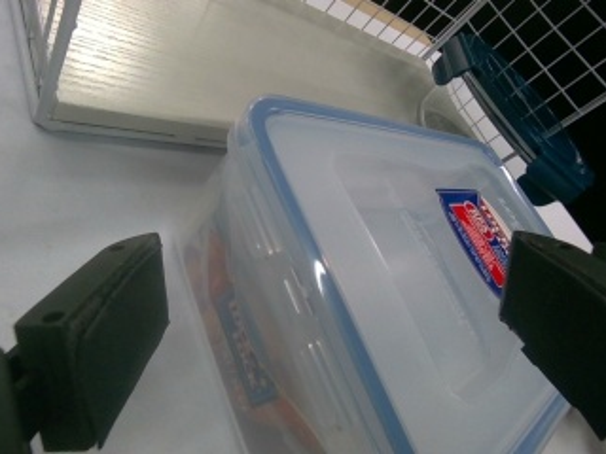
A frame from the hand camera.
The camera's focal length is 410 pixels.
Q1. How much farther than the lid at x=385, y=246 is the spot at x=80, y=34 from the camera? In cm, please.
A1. Along the viewing axis, the spot at x=80, y=34 lies beyond the lid at x=385, y=246 by 4.2 cm.

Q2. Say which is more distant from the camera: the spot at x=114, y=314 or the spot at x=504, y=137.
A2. Of the pair the spot at x=114, y=314 and the spot at x=504, y=137, the one farther out is the spot at x=504, y=137.

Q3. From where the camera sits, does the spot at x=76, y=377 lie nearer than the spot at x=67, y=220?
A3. yes

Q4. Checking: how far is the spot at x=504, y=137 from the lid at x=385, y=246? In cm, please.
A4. The spot at x=504, y=137 and the lid at x=385, y=246 are 19.7 cm apart.

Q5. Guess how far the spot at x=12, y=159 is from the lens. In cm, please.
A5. The depth of the spot at x=12, y=159 is 13.2 cm.

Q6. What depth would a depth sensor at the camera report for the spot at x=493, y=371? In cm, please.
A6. As far as I can tell, the spot at x=493, y=371 is 12.6 cm from the camera.

